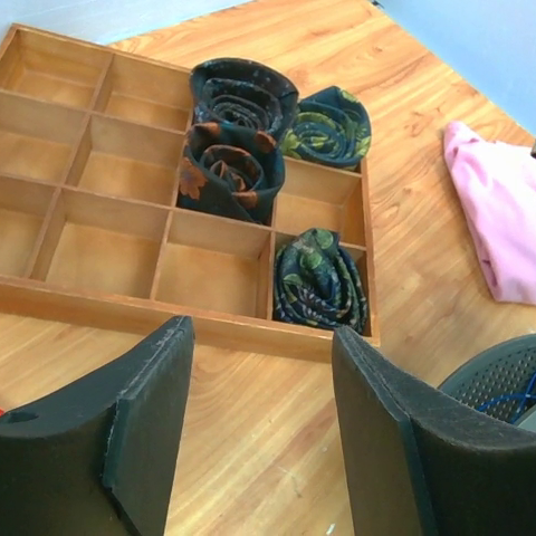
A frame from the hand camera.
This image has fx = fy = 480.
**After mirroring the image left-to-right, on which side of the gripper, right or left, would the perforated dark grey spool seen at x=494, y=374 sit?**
Left.

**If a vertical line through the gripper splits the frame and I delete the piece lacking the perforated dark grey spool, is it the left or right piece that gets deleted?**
Left.

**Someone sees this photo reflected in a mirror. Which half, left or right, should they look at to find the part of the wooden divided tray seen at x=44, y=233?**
Right.

